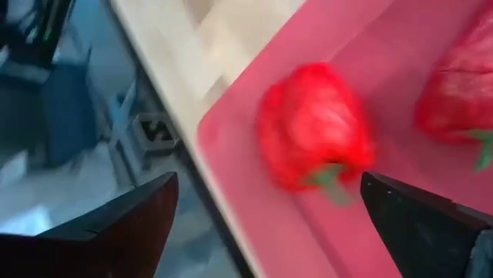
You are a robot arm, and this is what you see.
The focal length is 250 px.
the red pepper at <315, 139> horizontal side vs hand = Right.
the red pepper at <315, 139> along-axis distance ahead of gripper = 4.5 centimeters.
